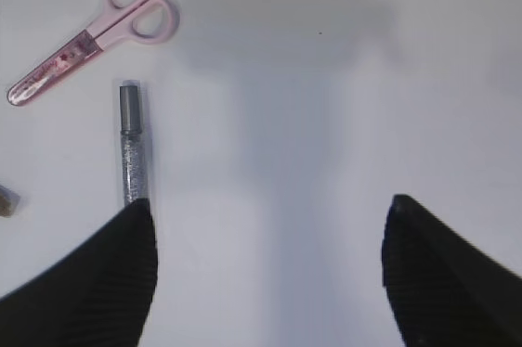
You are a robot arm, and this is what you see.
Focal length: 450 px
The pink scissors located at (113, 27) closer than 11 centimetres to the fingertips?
no
